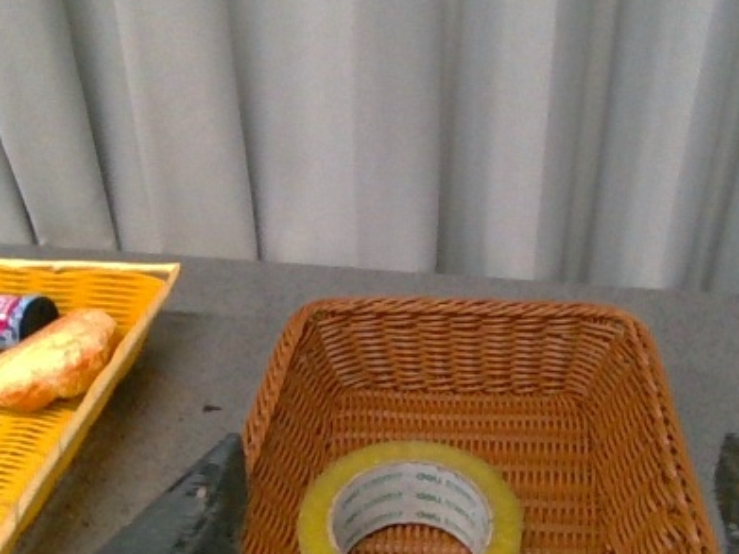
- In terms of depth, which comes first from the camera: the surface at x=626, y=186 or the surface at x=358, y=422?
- That would be the surface at x=358, y=422.
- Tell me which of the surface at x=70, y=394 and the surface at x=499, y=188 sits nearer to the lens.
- The surface at x=70, y=394 is nearer the lens.
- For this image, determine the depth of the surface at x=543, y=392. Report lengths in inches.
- I'd say 20.7 in.
